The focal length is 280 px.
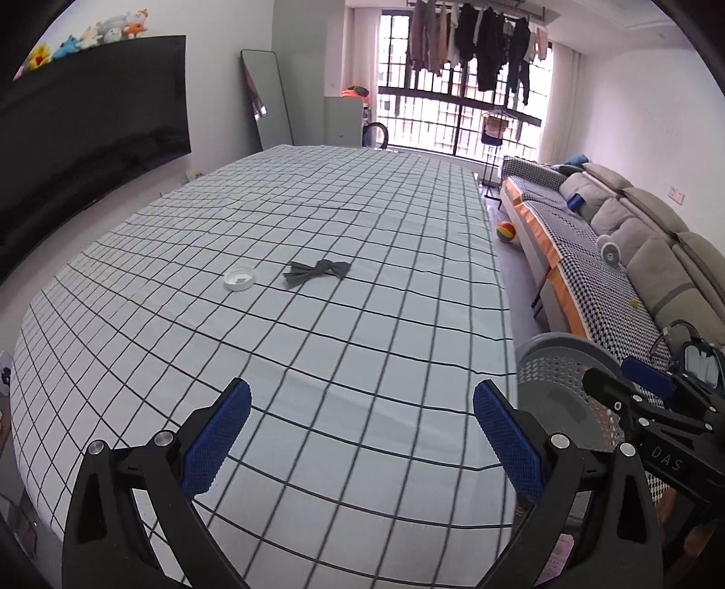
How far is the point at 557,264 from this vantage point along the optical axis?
3.538ft

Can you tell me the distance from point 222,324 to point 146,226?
1.391ft

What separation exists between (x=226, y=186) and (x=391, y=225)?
1.535ft

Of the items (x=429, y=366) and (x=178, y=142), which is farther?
(x=178, y=142)

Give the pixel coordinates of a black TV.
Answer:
(91, 127)

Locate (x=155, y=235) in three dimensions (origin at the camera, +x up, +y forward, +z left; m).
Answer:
(0.135, 0.426, 0.411)

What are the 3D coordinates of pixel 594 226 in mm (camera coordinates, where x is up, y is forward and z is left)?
(569, 1461, -1711)

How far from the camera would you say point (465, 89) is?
273.2cm

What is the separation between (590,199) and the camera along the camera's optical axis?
156.1 cm

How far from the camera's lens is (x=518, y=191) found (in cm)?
181.4

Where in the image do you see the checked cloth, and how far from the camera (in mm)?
(363,326), 279 mm

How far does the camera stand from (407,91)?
2.95m

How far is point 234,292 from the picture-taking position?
0.31m

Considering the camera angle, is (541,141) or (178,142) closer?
(178,142)

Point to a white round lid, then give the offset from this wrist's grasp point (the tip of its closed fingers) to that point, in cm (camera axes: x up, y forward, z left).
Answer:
[239, 277], offset (6.7, 19.8, 15.6)

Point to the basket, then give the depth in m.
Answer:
[562, 363], 0.328 m

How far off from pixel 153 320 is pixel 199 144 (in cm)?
176.2

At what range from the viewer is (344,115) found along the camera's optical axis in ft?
6.39

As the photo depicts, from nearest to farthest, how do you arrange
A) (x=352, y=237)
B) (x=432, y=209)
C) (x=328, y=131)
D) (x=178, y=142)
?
1. (x=352, y=237)
2. (x=432, y=209)
3. (x=178, y=142)
4. (x=328, y=131)

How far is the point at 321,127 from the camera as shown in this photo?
6.658ft

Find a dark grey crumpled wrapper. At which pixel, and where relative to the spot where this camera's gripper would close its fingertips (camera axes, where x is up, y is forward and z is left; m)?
[317,272], offset (0.072, 0.203, 0.054)

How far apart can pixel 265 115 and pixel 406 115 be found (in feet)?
7.55
